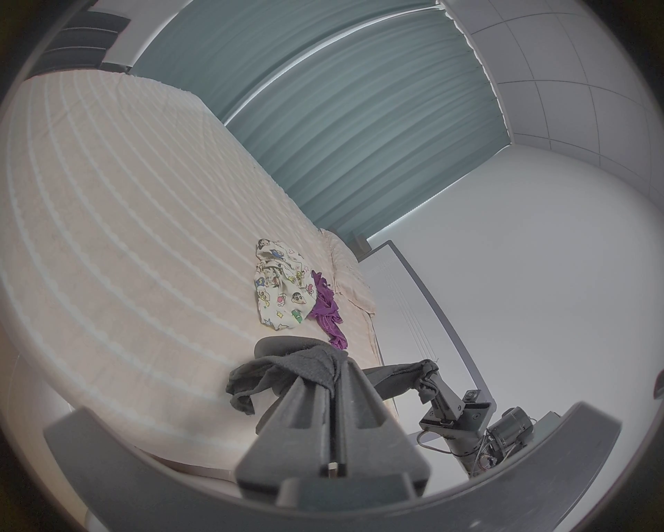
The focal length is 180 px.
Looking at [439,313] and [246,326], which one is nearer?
[246,326]

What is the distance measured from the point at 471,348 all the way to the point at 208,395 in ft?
3.326

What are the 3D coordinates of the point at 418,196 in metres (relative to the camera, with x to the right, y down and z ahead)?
(0.932, -0.747, 1.735)

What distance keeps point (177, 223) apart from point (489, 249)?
60.52 inches

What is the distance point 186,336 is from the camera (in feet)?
0.858

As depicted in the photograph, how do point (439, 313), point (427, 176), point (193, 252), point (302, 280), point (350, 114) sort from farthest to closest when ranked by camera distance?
point (427, 176) → point (350, 114) → point (439, 313) → point (302, 280) → point (193, 252)

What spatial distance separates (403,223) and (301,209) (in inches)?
41.29

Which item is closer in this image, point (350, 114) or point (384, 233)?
point (350, 114)

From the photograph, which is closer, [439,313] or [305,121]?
[439,313]

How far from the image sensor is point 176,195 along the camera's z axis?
0.388 metres

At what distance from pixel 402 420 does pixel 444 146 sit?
2.240m

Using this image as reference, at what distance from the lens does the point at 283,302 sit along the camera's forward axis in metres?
0.513

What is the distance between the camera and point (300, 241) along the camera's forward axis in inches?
39.14

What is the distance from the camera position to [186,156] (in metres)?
0.487

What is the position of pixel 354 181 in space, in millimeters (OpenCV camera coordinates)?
(218, -807, 1617)

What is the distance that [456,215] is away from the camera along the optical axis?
1.331 m

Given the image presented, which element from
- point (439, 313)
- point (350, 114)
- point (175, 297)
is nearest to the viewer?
point (175, 297)

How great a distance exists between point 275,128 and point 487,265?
6.279ft

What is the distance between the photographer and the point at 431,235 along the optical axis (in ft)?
4.549

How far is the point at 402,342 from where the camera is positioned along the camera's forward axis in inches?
37.28

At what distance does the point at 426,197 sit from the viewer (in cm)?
175.1

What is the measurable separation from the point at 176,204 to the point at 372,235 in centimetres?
181.9

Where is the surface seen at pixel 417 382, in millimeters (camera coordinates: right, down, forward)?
(110, 148, 191)
